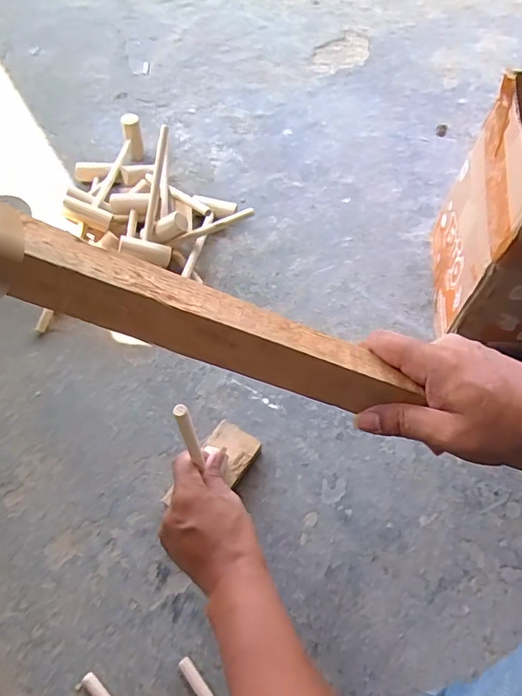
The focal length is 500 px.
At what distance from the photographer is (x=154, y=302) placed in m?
0.30

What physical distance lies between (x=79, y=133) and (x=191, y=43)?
353 mm

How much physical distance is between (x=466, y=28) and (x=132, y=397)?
107.4cm

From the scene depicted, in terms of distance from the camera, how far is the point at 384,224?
0.80 m

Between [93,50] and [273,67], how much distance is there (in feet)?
1.22

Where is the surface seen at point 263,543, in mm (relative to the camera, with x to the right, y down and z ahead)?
(3, 222, 565)

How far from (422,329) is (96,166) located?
0.58m

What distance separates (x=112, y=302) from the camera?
1.012ft

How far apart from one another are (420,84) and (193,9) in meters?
0.54

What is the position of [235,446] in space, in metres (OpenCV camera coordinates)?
(-0.030, 0.116, 0.589)

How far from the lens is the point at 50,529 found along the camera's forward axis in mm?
558

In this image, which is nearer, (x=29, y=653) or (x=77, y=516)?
(x=29, y=653)

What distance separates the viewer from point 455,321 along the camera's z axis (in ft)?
2.07

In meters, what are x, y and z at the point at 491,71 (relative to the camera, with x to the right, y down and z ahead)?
(0.463, -0.555, 1.003)

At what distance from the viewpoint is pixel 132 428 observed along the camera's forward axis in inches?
24.80

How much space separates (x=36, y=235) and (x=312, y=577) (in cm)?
44.7

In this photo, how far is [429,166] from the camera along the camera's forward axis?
0.89m

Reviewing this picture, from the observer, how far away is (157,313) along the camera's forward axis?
31.1 cm

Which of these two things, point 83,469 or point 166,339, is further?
point 83,469

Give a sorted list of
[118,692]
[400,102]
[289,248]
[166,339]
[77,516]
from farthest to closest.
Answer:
1. [400,102]
2. [289,248]
3. [77,516]
4. [118,692]
5. [166,339]

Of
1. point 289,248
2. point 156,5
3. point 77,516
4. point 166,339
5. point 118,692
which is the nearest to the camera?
point 166,339

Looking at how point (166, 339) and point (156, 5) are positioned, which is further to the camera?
point (156, 5)

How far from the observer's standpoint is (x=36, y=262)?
11.47 inches
